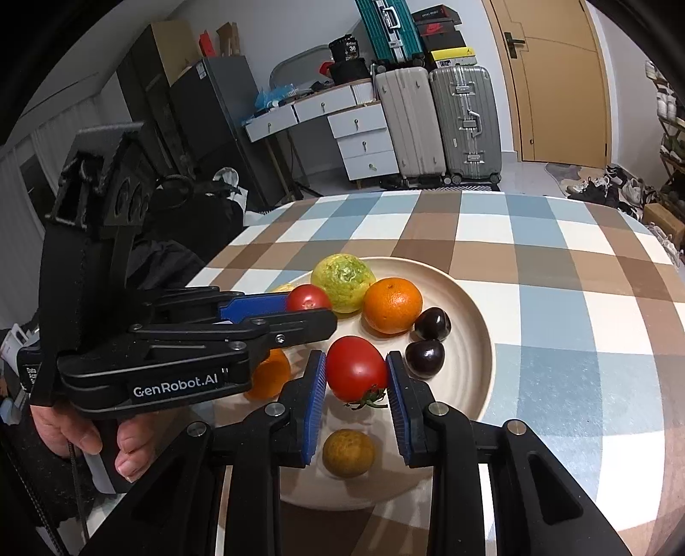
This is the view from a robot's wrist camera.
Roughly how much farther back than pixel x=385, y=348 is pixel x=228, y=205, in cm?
56.7
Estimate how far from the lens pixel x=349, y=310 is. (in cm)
21.6
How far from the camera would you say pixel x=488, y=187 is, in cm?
152.6
